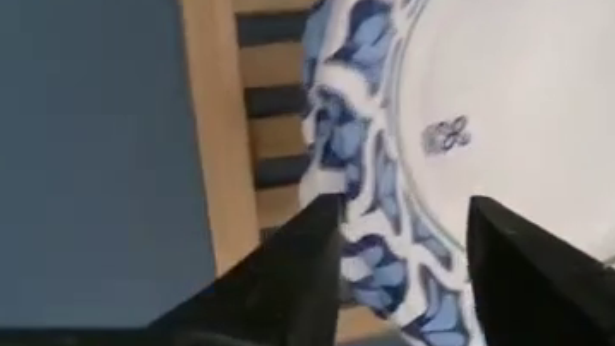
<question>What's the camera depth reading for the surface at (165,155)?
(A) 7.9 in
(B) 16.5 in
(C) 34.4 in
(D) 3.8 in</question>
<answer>(A)</answer>
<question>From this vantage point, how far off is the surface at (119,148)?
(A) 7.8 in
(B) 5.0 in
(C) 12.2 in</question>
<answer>(A)</answer>
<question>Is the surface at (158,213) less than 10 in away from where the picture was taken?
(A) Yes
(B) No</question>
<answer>(A)</answer>
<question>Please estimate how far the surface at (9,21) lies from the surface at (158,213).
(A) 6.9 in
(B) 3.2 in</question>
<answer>(B)</answer>
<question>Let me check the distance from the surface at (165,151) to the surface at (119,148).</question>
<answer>0.6 in.</answer>
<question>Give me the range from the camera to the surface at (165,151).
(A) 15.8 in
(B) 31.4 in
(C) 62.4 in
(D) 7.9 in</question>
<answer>(D)</answer>
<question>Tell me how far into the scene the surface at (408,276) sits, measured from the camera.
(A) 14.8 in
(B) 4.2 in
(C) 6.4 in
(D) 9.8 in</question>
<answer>(C)</answer>
